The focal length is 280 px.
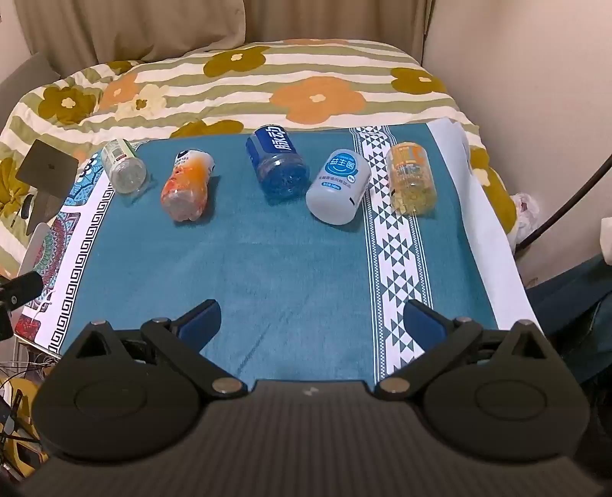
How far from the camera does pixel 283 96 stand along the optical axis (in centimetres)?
83.2

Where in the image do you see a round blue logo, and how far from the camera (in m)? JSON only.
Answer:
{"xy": [342, 164], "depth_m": 0.321}

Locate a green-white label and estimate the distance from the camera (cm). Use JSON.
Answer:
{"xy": [118, 151], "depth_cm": 35.5}

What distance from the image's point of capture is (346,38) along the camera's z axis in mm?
1222

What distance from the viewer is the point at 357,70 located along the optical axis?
920 mm

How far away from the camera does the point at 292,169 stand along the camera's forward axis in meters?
0.336

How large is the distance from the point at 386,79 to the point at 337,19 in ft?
1.979

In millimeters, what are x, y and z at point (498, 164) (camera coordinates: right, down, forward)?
(665, -248, 820)

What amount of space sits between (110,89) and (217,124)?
2.625 ft

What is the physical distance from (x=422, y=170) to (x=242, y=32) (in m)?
1.177

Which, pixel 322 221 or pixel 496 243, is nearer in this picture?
pixel 496 243

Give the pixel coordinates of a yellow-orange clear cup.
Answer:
(412,180)

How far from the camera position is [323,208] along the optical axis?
32.4 centimetres

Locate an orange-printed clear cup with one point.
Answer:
(186, 185)

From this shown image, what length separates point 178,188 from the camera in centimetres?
31.1

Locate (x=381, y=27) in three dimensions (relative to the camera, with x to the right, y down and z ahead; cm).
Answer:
(37.6, -108.0, 116.1)

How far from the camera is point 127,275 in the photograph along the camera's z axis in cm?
31.3

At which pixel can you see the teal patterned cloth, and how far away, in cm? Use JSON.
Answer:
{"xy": [291, 268], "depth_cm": 31.8}

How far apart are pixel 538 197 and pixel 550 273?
8.92 inches

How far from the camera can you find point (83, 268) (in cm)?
31.7

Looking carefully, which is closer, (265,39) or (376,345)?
(376,345)

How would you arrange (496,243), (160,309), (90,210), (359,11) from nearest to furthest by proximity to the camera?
1. (496,243)
2. (160,309)
3. (90,210)
4. (359,11)
